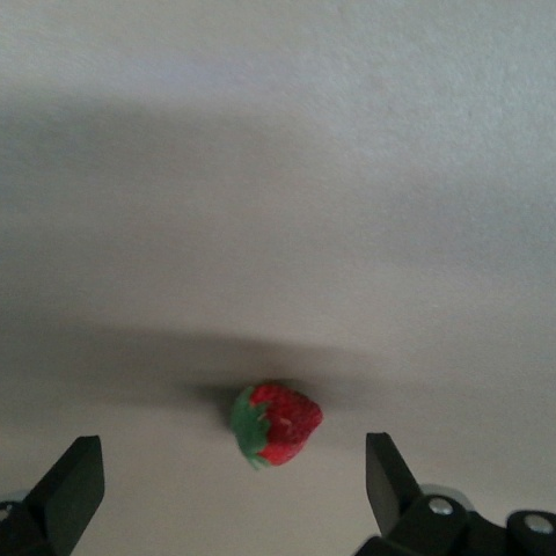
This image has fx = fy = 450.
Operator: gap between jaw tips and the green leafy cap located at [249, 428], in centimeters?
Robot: 1.2
